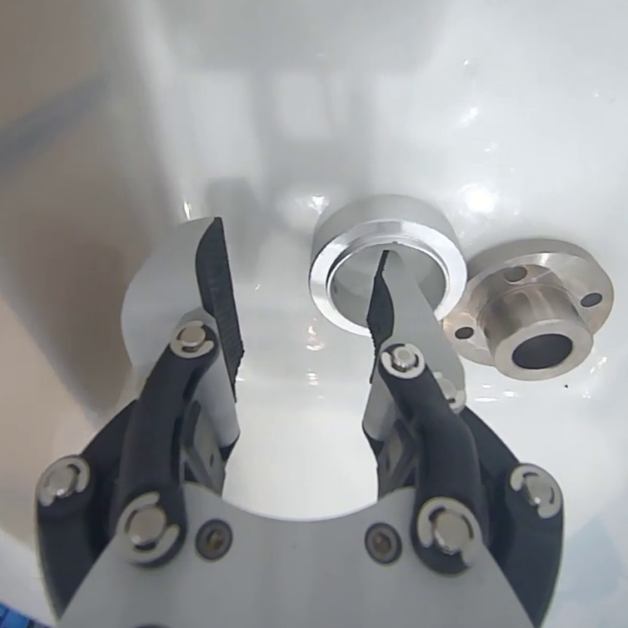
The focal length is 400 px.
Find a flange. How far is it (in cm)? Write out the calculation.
Location: (530, 311)
Edges: (501, 373), (560, 241)
Span in pixels = sqrt((560 - 501)**2 + (373 - 241)**2) = 145 px
Real span ~ 4.7 cm
Depth = focal length * real span / span in pixels = 400 * 4.7 / 145 = 13.0 cm
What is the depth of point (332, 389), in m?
0.180
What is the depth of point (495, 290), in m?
0.128
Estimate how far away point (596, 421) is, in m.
0.171
